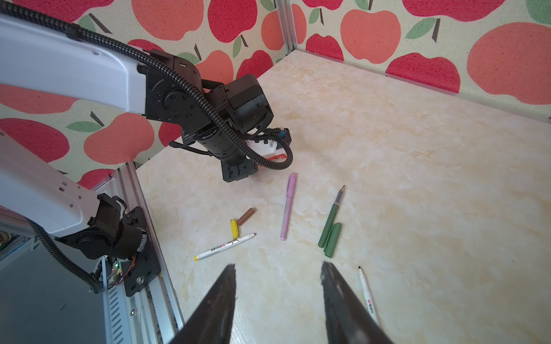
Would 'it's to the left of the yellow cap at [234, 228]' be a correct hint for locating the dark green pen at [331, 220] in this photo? No.
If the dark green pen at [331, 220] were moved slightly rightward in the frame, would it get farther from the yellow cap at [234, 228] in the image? Yes.
